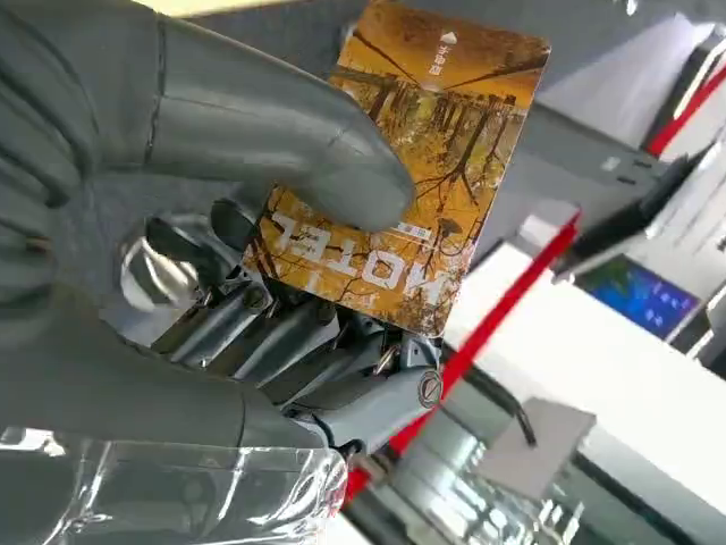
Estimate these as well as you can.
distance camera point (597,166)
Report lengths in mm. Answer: About 1207 mm from the camera.
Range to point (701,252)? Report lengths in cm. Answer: Roughly 517.6 cm.
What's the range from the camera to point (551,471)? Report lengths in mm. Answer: That's 1138 mm.
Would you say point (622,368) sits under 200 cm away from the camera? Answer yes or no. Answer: no
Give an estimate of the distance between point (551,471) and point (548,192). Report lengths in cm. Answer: It's about 70.2 cm.
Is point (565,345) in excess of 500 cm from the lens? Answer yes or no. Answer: no
